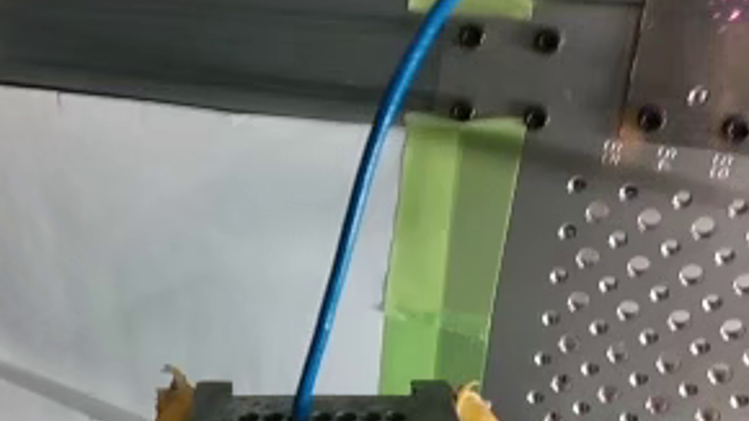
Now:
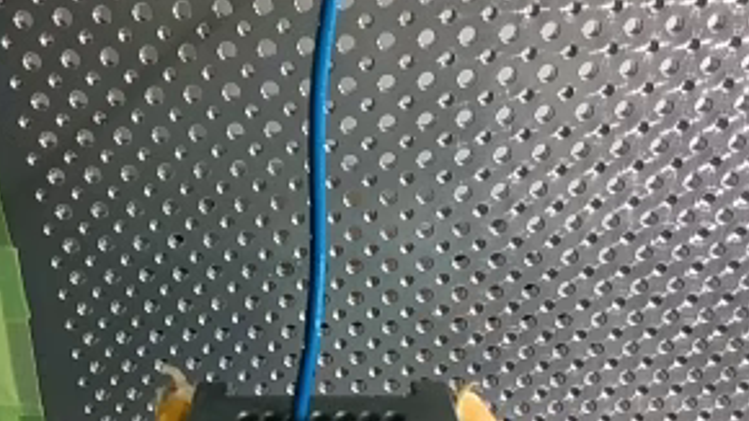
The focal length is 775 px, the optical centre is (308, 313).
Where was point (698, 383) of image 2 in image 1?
out of view
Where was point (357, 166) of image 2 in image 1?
out of view
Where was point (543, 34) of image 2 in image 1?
out of view
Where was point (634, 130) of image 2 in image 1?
out of view
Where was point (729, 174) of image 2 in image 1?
out of view
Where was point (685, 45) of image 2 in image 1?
out of view
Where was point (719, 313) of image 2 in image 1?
out of view
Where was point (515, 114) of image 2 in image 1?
out of view
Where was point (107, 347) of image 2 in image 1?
out of view
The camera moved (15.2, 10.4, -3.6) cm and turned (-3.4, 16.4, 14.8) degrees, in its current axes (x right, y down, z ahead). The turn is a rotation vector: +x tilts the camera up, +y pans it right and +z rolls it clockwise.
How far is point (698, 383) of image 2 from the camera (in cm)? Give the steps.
Same point in image 1: out of view, so can't triangulate
Depth by eye ≈ 47.2 cm
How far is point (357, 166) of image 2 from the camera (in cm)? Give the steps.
Same point in image 1: out of view, so can't triangulate
Depth by eye ≈ 41.7 cm
